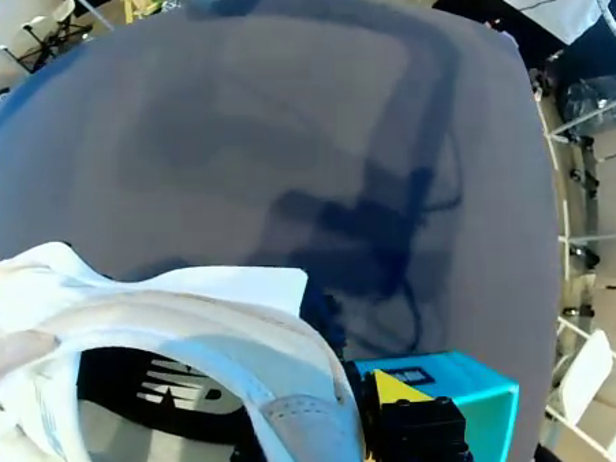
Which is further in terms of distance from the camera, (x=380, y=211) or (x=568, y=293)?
(x=568, y=293)

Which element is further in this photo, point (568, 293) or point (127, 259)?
point (568, 293)

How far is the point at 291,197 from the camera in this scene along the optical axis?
1.223ft

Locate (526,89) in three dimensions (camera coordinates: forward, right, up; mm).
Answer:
(413, 425, 310)

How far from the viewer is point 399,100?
395 millimetres

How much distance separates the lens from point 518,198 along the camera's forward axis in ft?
1.248

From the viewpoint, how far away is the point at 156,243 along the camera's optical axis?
363 mm

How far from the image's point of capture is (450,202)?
37.6 centimetres

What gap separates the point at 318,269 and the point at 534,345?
391 mm

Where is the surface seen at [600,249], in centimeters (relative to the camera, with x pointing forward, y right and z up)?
(104.5, 170.5, -5.0)

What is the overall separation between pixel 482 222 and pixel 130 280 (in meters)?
0.523

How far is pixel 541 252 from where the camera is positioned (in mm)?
370

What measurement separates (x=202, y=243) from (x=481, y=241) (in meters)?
0.392

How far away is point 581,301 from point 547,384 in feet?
4.750

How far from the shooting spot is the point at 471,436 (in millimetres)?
265

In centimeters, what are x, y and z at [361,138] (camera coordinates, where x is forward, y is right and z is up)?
(38.5, 7.1, 13.0)

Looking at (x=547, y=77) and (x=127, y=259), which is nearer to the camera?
(x=127, y=259)

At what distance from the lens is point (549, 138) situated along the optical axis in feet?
4.006

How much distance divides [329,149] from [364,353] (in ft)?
0.903

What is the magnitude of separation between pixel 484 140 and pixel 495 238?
164 millimetres

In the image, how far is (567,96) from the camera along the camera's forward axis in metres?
1.146
